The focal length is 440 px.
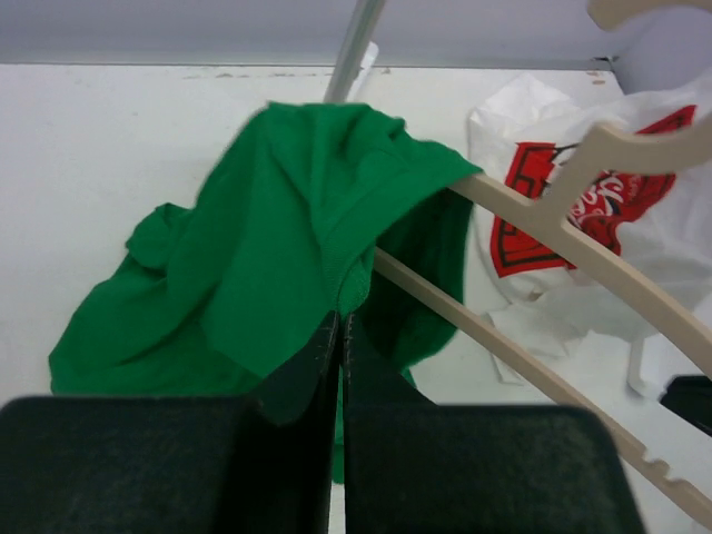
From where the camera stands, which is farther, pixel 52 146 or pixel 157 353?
pixel 52 146

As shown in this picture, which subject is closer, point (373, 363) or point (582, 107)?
point (373, 363)

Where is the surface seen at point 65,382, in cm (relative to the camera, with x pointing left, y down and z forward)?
(26.5, 9.9, 38.0)

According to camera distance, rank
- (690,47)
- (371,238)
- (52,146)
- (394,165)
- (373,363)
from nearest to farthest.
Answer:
(373,363) → (371,238) → (394,165) → (52,146) → (690,47)

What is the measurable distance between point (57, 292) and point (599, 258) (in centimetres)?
47.4

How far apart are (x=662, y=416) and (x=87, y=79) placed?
83.4 cm

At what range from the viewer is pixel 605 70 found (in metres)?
0.792

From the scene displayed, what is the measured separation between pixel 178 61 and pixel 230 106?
92 mm

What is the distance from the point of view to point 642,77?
0.784m

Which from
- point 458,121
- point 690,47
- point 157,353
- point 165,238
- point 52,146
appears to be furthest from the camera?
point 690,47

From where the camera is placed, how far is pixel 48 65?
50.9 centimetres

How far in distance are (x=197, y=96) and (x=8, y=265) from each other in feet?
0.933

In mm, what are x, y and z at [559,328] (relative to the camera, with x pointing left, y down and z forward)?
(-229, 68, 505)

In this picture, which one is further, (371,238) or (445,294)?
(445,294)

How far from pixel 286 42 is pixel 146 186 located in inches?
11.31

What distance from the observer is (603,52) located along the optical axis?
77.8 centimetres

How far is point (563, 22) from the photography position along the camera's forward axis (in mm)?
684

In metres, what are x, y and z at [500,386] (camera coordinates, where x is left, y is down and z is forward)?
(-0.163, 0.138, 0.513)

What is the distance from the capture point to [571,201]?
0.214 meters

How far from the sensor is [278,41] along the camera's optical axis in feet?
1.966

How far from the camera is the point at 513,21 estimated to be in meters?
0.659

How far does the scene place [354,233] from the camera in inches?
6.85

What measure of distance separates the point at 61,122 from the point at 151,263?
0.727ft
